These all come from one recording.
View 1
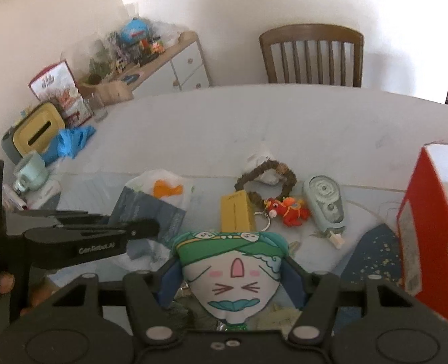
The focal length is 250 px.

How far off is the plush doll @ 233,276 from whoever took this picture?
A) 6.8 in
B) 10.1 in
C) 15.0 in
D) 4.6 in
D
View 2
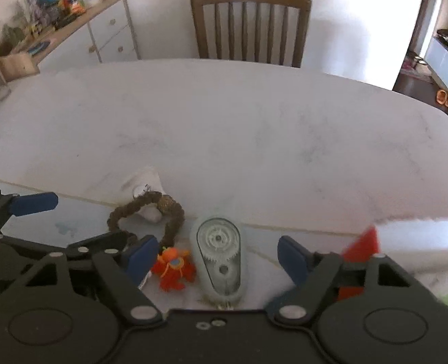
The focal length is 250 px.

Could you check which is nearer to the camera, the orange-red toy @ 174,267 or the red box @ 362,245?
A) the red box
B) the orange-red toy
A
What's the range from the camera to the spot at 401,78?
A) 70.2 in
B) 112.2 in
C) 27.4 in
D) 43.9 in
A
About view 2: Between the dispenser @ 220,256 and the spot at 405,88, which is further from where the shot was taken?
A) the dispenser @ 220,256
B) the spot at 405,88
B
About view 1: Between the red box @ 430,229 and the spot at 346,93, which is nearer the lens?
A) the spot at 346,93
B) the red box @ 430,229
B
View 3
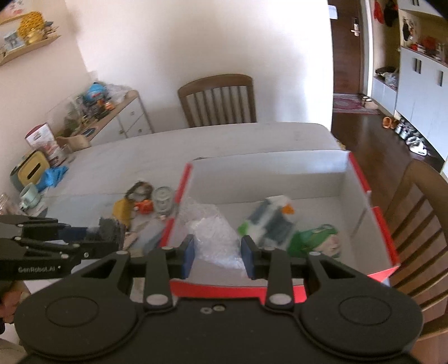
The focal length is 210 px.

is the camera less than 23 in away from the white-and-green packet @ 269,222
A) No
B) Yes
B
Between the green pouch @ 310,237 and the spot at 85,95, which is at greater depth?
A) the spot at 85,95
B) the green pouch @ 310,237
A
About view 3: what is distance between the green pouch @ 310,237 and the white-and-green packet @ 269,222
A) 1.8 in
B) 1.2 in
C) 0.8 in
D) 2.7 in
D
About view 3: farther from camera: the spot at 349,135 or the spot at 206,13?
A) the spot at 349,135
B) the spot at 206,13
A
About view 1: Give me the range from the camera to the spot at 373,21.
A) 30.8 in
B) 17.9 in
A
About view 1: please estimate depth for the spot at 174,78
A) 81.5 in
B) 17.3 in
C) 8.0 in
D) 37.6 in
D
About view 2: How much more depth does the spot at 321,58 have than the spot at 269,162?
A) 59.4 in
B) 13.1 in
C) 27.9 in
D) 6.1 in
C
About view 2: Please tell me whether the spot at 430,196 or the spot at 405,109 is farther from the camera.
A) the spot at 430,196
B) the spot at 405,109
B
